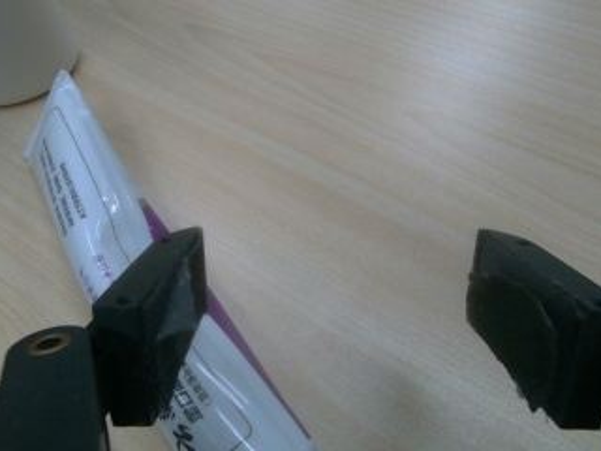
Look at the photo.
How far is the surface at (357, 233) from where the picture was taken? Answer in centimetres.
16.7 cm, roughly.
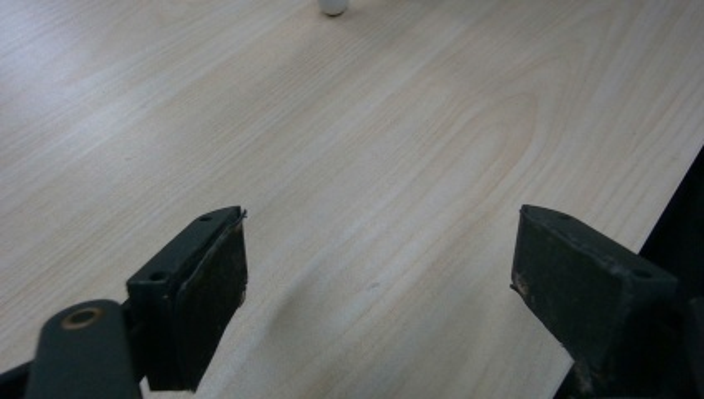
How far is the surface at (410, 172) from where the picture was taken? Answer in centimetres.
14.0 cm, roughly.
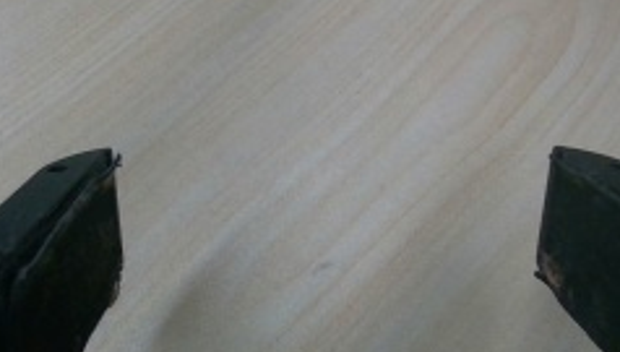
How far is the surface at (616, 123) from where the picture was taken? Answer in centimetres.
13.5 cm, roughly.
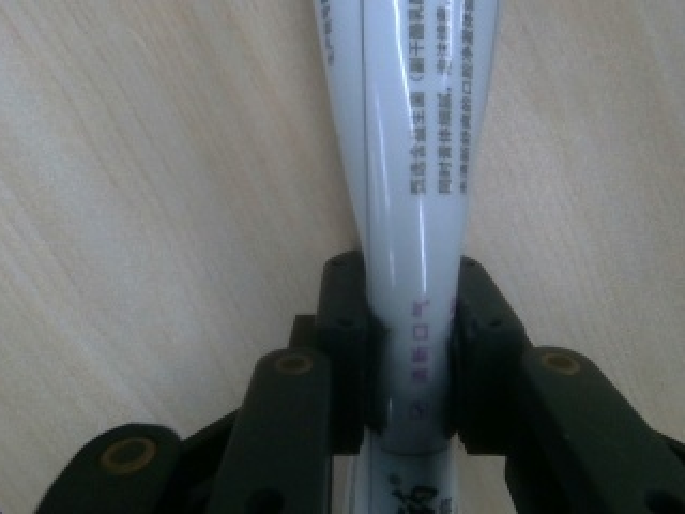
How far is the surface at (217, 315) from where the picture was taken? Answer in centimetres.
11.6 cm, roughly.
